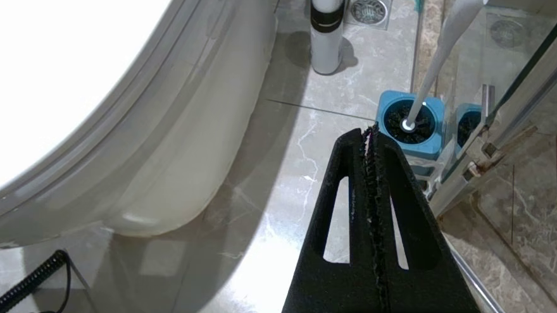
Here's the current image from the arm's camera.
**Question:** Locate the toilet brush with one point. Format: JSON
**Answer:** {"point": [446, 42]}

